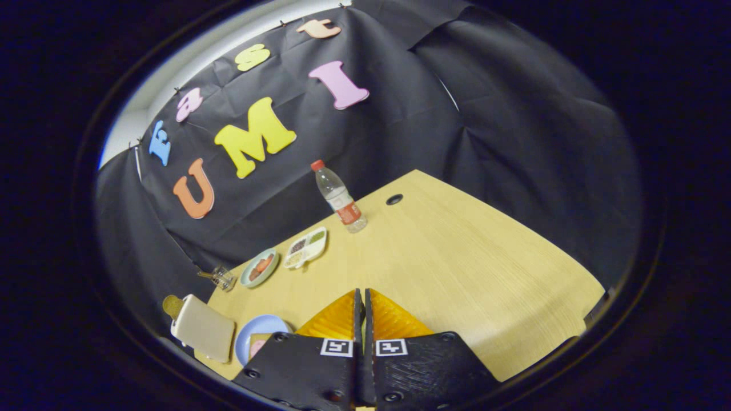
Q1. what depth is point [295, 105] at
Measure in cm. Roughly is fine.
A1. 64

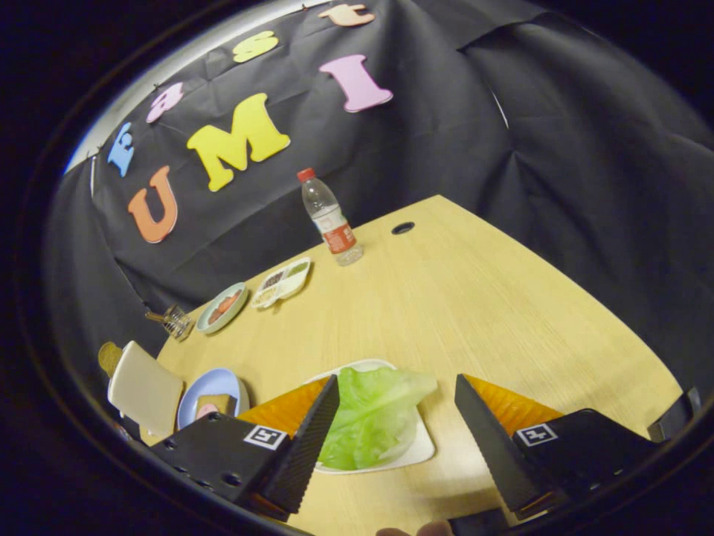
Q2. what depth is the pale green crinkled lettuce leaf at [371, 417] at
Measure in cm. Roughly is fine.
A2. 15

